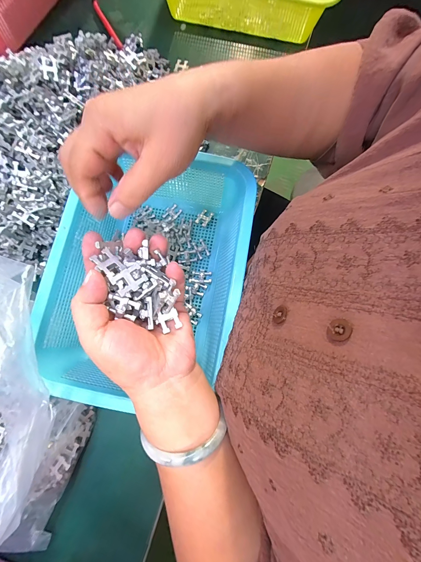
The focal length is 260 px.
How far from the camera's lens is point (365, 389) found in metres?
0.12

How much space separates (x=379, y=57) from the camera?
0.684 feet

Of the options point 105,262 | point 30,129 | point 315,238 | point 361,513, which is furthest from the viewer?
point 30,129

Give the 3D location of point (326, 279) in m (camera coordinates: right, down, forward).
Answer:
(0.072, -0.001, 0.159)

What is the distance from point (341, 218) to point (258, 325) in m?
0.09

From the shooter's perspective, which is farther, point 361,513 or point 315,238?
point 315,238

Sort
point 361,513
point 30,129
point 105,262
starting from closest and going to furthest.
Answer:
point 361,513, point 105,262, point 30,129

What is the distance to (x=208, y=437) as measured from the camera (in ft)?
0.61

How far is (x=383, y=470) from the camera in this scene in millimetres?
106

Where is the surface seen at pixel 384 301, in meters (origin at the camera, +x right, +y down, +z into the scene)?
(0.093, 0.011, 0.136)

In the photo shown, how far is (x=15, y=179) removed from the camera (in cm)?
30.0

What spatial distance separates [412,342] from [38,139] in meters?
0.40

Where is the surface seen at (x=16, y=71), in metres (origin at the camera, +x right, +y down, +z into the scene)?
(-0.228, -0.246, 0.300)

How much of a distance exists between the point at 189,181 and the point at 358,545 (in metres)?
0.32

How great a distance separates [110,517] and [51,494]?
0.07 m

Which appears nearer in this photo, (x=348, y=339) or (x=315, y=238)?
(x=348, y=339)

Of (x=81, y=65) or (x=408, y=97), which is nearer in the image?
(x=408, y=97)

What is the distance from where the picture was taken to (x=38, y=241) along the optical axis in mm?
319

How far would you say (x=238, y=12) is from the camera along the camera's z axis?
36.0cm

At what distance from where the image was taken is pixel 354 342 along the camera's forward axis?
0.445ft

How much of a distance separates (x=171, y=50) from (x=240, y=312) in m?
0.46

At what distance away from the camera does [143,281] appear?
0.20 meters

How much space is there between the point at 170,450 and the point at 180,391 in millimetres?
40
